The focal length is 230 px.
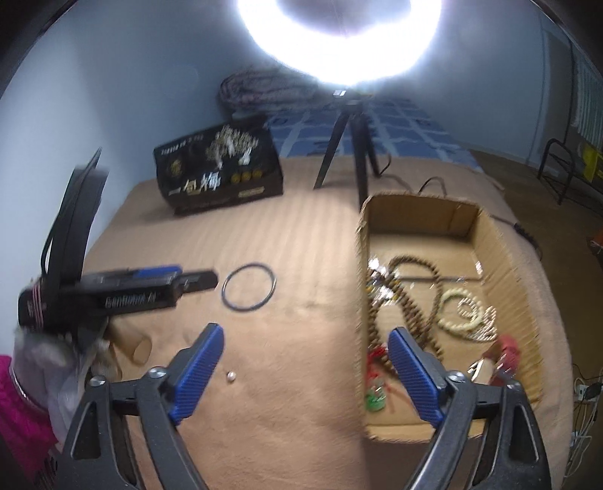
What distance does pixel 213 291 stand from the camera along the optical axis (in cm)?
28.8

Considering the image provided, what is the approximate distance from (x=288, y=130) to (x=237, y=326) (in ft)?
2.336

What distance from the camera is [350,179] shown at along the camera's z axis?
0.424 m

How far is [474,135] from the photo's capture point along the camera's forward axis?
46.01 inches

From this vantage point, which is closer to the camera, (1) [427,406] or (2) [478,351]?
(1) [427,406]

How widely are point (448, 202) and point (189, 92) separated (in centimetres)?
102.9

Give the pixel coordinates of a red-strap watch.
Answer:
(501, 354)

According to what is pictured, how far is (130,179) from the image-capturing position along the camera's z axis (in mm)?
549

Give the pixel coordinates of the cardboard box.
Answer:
(361, 302)

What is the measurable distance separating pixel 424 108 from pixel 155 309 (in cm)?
173.7

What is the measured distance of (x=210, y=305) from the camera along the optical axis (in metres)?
0.276

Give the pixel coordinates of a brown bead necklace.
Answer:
(415,302)

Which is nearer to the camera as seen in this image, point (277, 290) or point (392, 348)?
point (392, 348)

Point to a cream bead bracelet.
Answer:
(466, 313)

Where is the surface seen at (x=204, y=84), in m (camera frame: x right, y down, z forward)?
(-0.461, -0.824, 0.766)

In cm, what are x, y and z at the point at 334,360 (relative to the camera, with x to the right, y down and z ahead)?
(3.0, 9.7, 21.2)

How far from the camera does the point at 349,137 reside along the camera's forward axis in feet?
2.024

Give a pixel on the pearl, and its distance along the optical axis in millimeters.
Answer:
[231, 376], 211 millimeters

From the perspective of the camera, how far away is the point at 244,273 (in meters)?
0.303

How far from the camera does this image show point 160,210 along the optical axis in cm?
45.8

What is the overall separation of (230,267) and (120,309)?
0.208m

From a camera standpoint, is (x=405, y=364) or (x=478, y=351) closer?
(x=405, y=364)

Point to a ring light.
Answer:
[339, 38]
